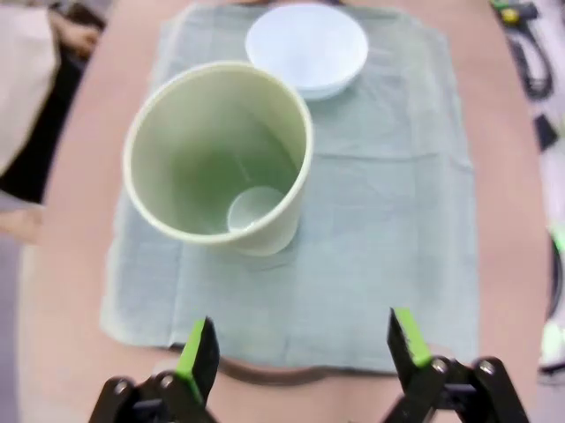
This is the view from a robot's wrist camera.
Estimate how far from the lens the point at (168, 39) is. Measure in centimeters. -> about 36.0 cm
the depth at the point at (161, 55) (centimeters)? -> about 35.3 cm
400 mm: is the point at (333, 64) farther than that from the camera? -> no
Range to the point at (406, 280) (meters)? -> about 0.273 m
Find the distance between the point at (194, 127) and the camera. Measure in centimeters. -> about 18.5 cm
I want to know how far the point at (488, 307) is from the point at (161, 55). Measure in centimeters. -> about 47.1 cm
